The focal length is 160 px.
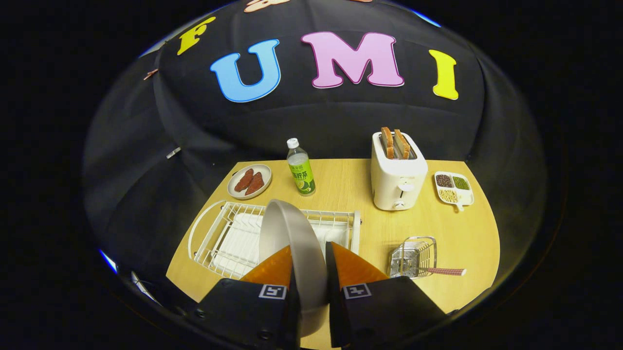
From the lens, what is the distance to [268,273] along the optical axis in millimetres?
84

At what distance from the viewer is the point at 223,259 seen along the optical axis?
1.181ft

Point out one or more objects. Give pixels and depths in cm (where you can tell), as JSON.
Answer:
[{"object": "basket", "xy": [413, 255], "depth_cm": 28.5}, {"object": "plate", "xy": [292, 243]}, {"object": "spoon", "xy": [440, 271]}, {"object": "dish rack", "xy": [214, 238]}]

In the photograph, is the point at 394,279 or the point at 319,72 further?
the point at 319,72

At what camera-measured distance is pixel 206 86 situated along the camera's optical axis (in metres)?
0.469

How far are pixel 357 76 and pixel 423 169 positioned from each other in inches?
16.71

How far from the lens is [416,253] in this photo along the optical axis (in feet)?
0.939

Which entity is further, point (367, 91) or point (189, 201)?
point (189, 201)

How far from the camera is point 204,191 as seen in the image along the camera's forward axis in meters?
0.884

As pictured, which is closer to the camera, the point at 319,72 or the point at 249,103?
the point at 319,72

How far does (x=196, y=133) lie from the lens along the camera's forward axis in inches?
26.94

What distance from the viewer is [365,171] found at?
1.867ft

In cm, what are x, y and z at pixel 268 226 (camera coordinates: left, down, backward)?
(7.3, 7.8, -22.6)

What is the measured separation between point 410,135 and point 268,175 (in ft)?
2.059

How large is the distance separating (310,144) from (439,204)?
571mm

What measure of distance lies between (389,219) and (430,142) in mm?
494

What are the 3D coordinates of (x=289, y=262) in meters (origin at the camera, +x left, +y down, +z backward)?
(0.020, 0.067, -0.101)

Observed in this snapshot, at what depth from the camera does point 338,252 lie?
11.8 centimetres
